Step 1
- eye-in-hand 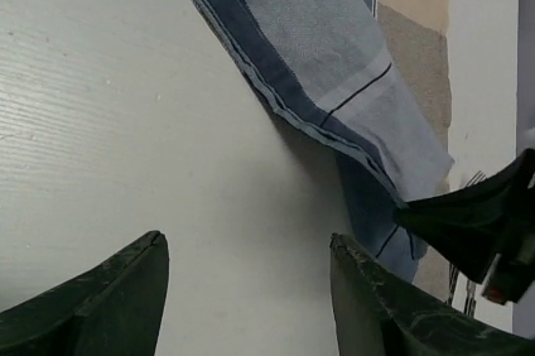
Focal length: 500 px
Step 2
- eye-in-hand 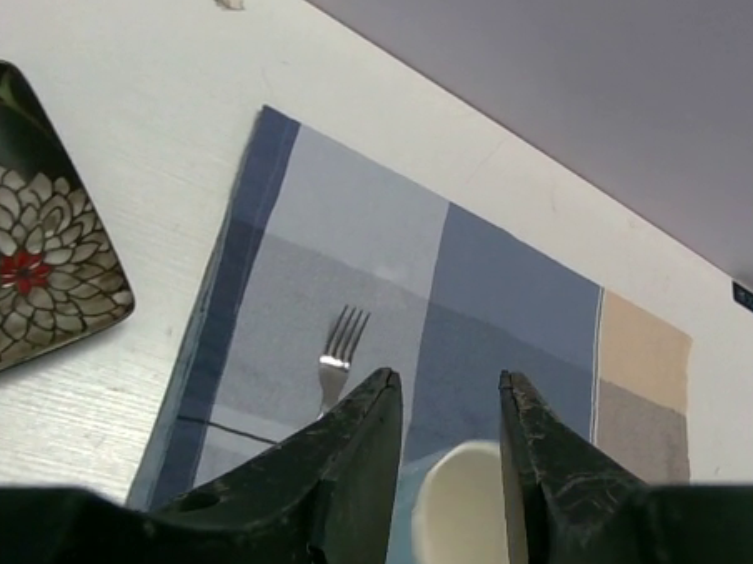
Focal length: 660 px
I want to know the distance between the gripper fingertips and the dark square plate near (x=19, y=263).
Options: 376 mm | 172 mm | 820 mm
376 mm

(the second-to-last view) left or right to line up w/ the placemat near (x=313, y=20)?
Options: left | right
right

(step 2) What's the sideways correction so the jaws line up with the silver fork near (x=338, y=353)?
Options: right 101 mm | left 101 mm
left 101 mm

